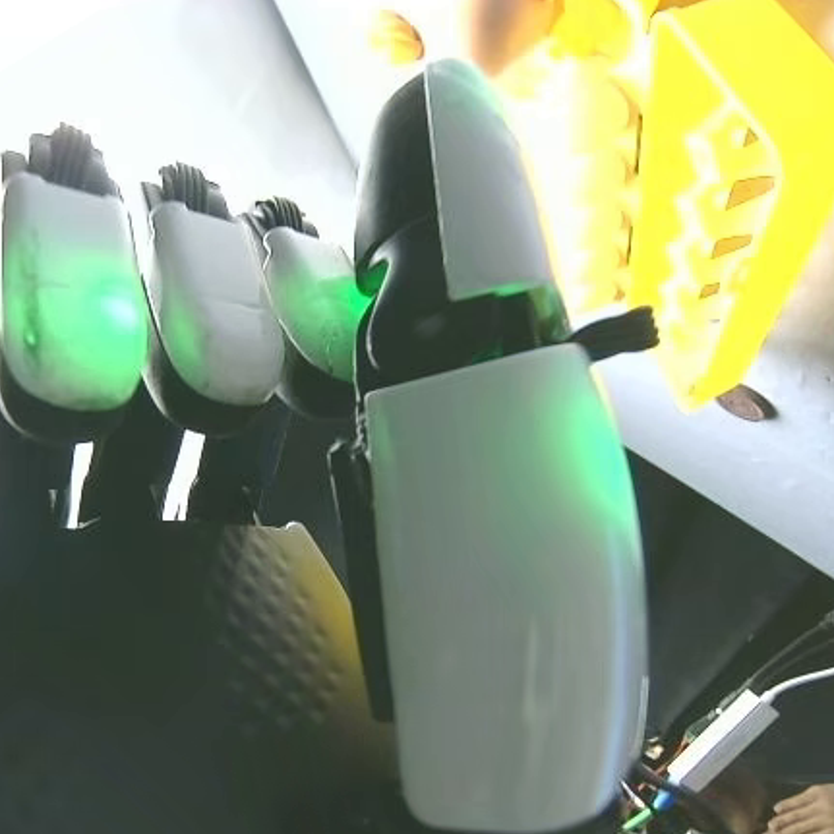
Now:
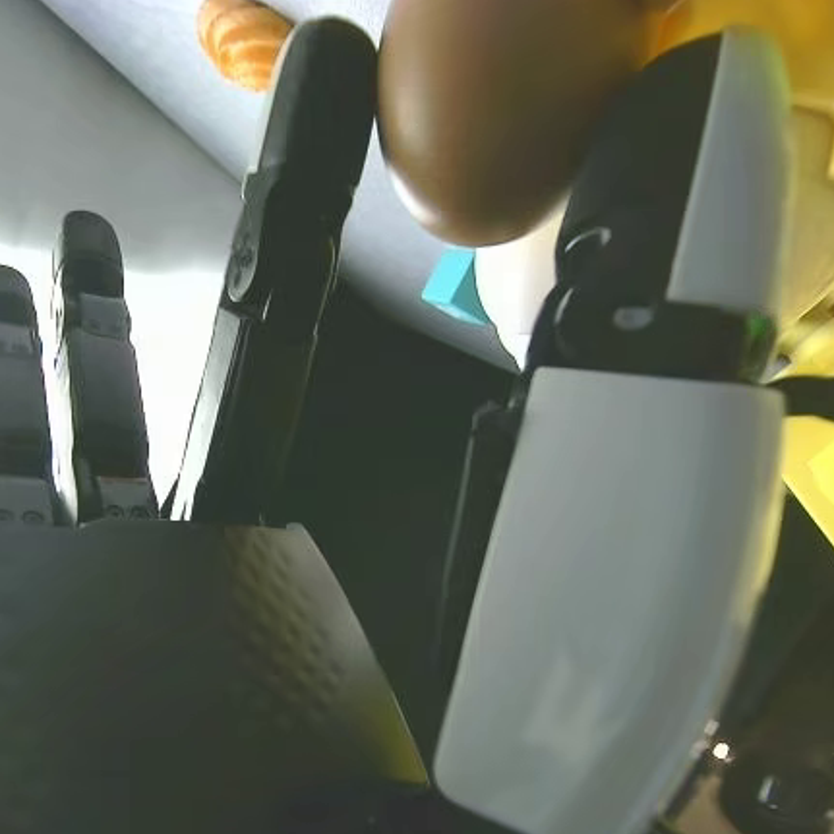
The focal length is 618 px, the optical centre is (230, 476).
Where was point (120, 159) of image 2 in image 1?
[291, 118]
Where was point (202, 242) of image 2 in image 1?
[321, 192]
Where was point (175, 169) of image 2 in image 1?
[318, 137]
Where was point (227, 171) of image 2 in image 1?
[348, 152]
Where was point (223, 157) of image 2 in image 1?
[350, 138]
